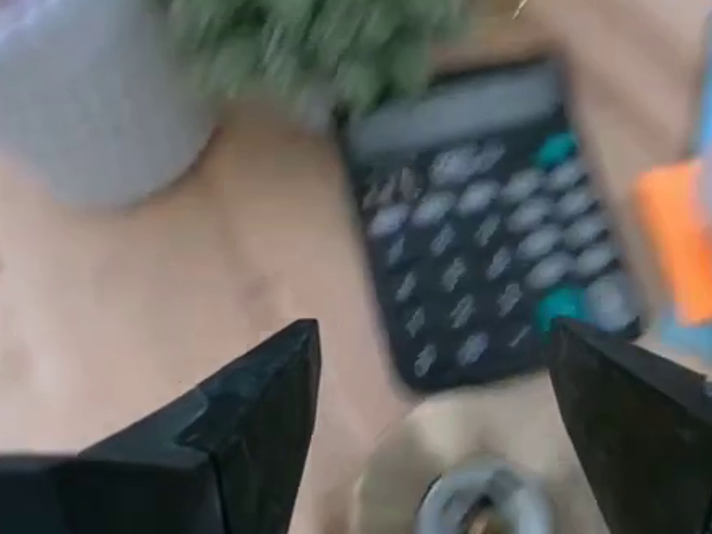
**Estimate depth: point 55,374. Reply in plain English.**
Close to 0.274 metres.

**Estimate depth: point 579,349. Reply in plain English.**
Close to 0.091 metres.

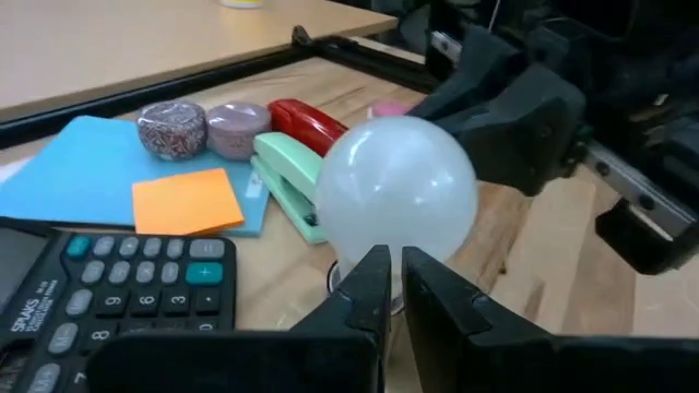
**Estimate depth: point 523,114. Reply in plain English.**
Close to 0.142 metres.

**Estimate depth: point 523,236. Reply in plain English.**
Close to 0.323 metres.

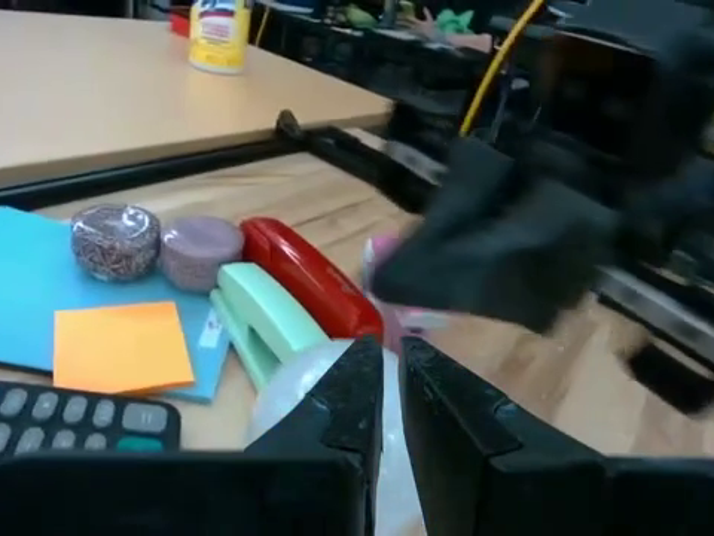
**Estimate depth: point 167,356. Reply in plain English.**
Close to 0.291 metres.

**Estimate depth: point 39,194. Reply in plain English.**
Close to 0.409 metres.

